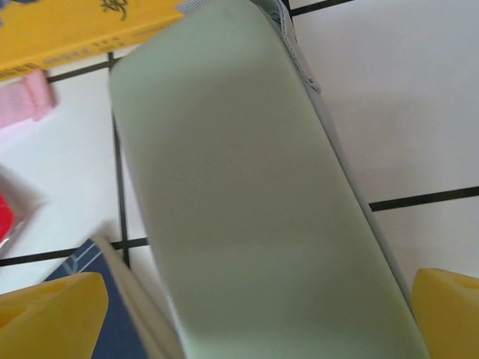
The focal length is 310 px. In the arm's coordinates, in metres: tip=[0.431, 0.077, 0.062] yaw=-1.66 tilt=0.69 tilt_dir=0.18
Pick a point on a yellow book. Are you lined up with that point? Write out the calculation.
Yellow book: at (58, 22)
Going straight down, the gripper lands at: (280, 269)
Error right in the image ≈ -0.113 m
Error up in the image ≈ 0.129 m
Image right, in the arm's axes = (cos(yaw), sin(yaw)) = (cos(-1.66), sin(-1.66)) = (-0.089, -0.996)
Image up, in the arm's axes = (-sin(yaw), cos(yaw)) = (0.996, -0.089)
Move = error right × image right + error up × image up = -0.113 × (-0.089, -0.996) + 0.129 × (0.996, -0.089) = (0.139, 0.101) m
Goal = tip + move = (0.431, 0.077) + (0.139, 0.101) = (0.570, 0.178) m
Length of the move = √(0.139² + 0.101²) = 0.172 m
Lined up (within 0.02 m)? 0.172 ≥ 0.02, so no
